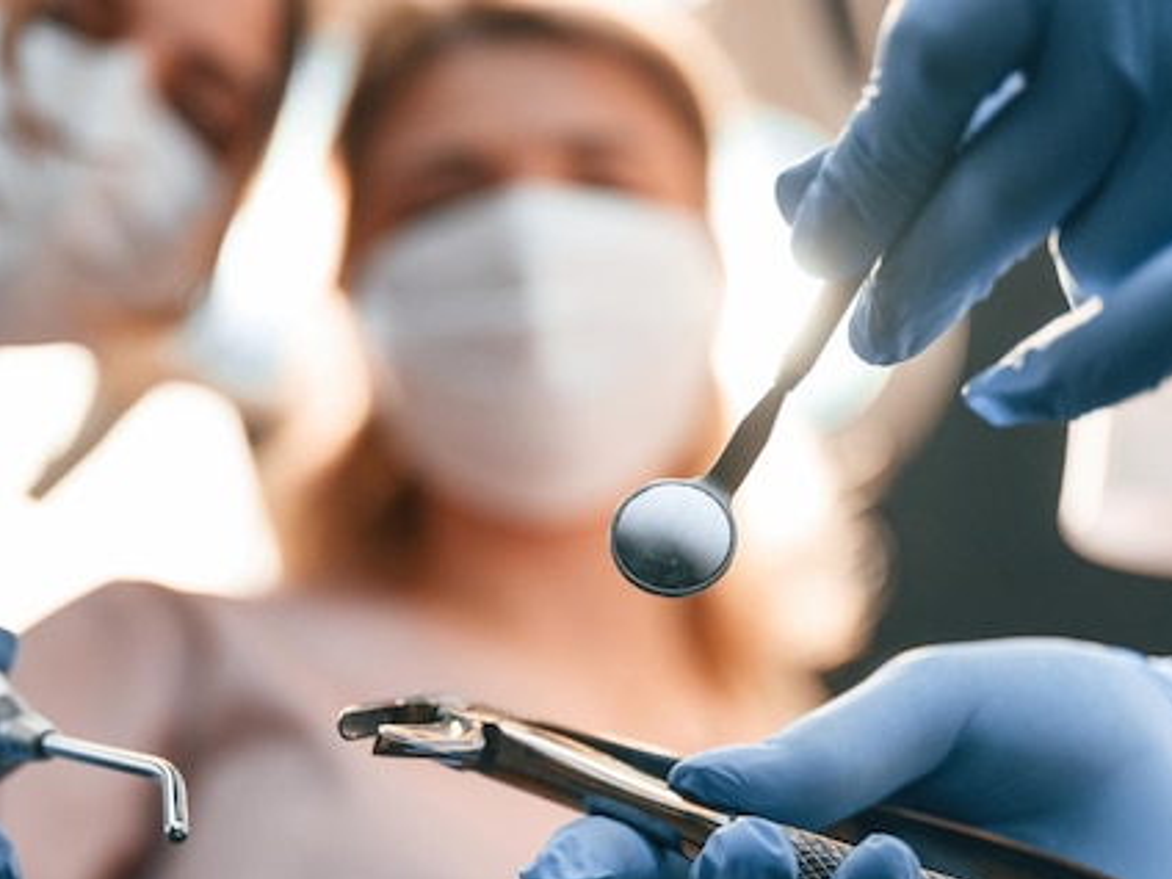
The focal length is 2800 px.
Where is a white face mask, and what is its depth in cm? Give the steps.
Location: (543, 346)
Endpoints: (374, 374), (717, 313)
Span in the image = √((717 - 374)² + (374 - 313)²) = 348 px
Actual span ≈ 11.3 cm
Depth = focal length · actual span / span in the image = 2800 · 11.3 / 348 = 90.9 cm
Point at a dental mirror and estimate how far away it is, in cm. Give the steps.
Location: (700, 504)
Endpoints: (639, 587), (855, 280)
Span in the image = √((855 - 639)² + (587 - 280)²) = 375 px
Actual span ≈ 7.4 cm
Depth = focal length · actual span / span in the image = 2800 · 7.4 / 375 = 55.3 cm
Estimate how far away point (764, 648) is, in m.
1.030
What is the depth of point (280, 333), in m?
1.086
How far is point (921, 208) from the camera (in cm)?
59.3
